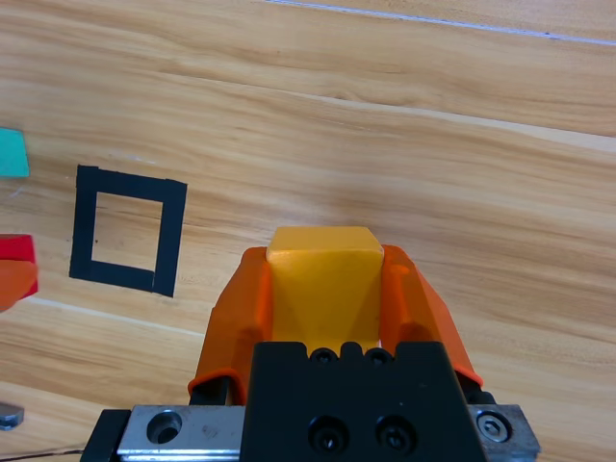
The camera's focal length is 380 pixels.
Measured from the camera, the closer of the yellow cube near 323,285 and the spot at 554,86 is the yellow cube near 323,285.
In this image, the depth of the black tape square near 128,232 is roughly 13.2 inches.
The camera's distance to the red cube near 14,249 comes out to 9.4 inches.
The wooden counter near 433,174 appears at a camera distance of 11.8 inches.
